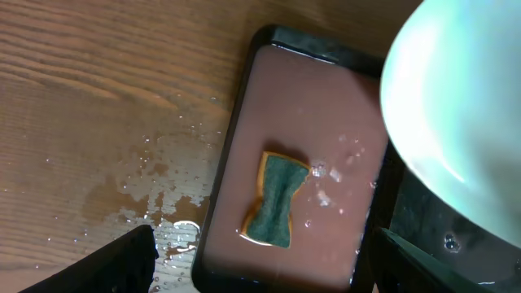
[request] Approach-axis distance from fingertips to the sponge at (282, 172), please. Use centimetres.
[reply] 16.2 centimetres.
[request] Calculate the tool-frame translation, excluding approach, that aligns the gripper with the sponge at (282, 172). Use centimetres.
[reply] 2.1 centimetres to the right and 7.0 centimetres down.
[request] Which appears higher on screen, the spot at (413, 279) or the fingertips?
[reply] The fingertips.
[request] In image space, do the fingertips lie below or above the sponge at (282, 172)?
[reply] Below.
